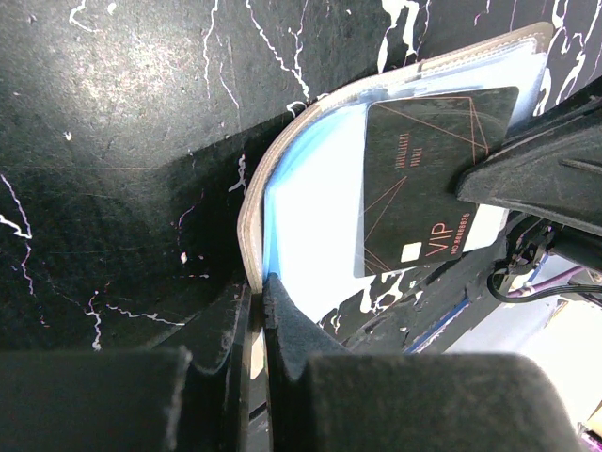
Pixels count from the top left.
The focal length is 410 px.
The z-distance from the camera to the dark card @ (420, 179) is 162 millimetres.
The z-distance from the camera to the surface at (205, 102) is 109 millimetres.
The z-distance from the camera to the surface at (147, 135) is 102 millimetres.
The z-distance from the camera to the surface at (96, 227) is 103 millimetres.
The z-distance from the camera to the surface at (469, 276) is 343 millimetres.
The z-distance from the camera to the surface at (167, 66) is 98 millimetres.
